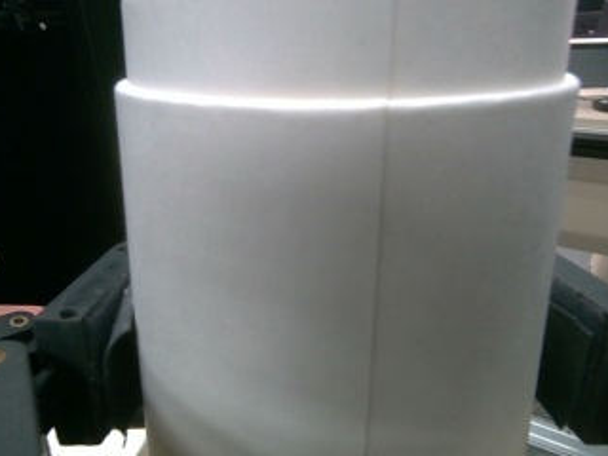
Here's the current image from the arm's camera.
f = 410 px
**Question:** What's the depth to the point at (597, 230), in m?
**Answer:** 1.343 metres.

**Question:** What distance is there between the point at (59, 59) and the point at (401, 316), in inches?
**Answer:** 56.6 inches.

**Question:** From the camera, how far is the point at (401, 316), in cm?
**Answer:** 5.0 centimetres.

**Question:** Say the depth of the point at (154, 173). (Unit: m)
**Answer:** 0.052 metres.

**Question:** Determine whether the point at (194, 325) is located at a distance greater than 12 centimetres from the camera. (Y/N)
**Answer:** N.

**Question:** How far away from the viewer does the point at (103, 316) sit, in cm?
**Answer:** 6.7 centimetres.

